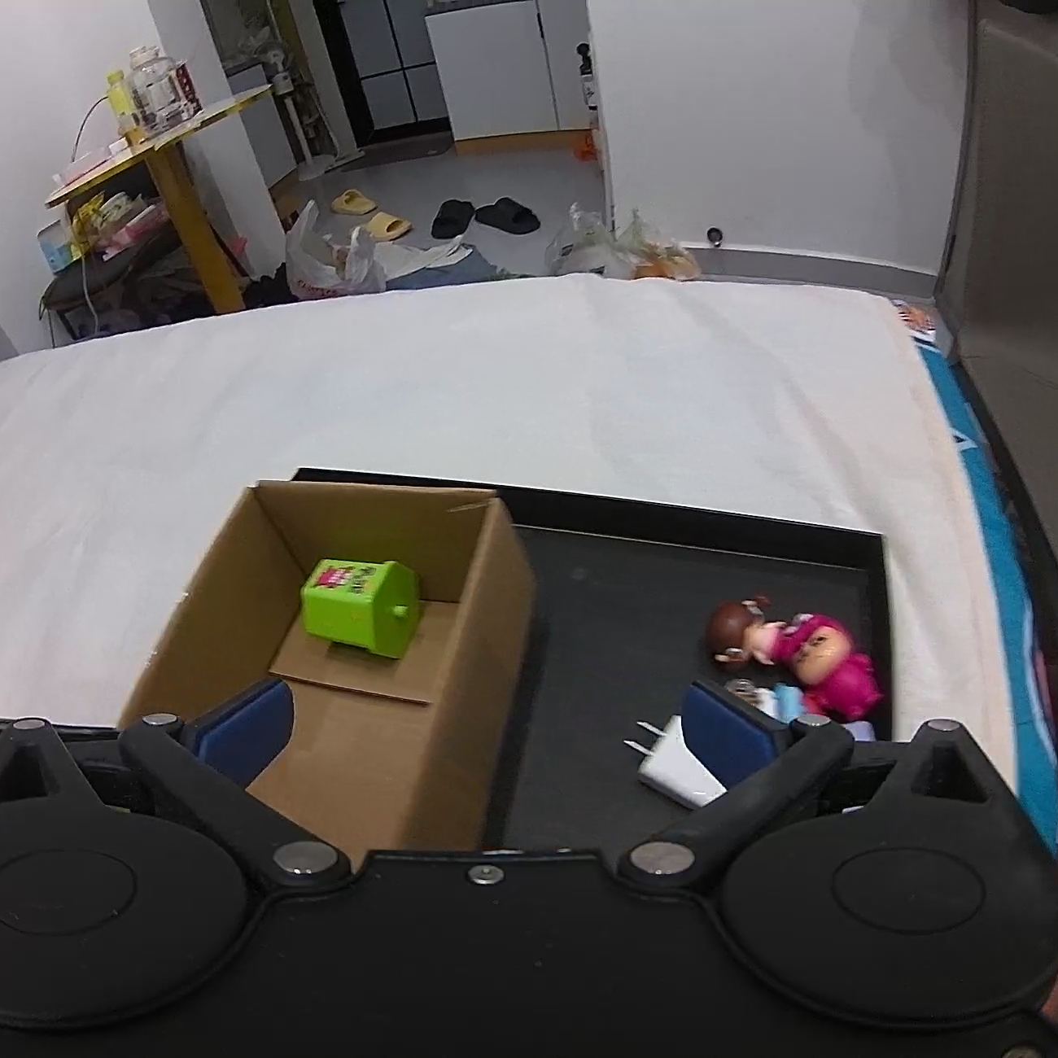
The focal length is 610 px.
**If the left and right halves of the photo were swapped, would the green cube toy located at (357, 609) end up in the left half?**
no

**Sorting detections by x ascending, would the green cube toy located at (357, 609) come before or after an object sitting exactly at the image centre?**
before

